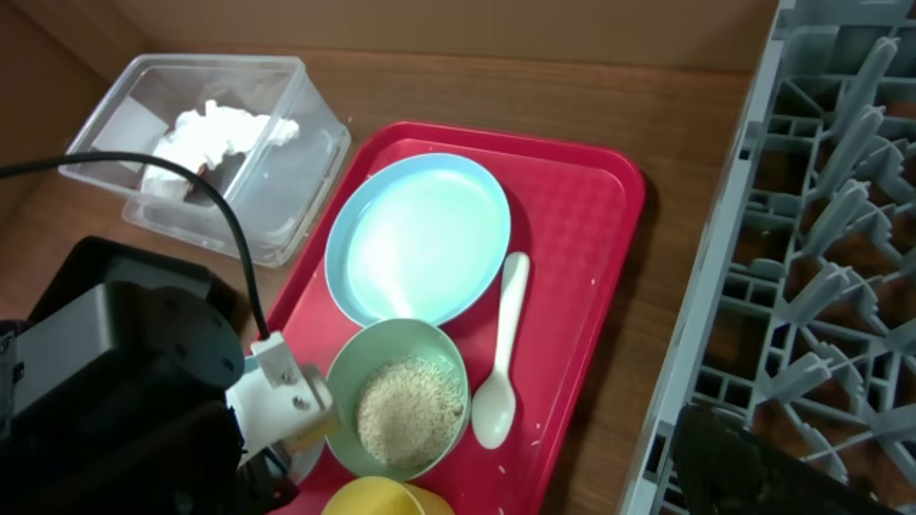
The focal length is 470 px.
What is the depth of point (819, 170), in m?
0.340
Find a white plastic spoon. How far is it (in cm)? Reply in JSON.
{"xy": [494, 398], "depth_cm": 35.6}
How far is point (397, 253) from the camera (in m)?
0.447
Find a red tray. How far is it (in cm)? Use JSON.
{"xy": [570, 183], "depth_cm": 41.8}
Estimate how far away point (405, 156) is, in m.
0.505
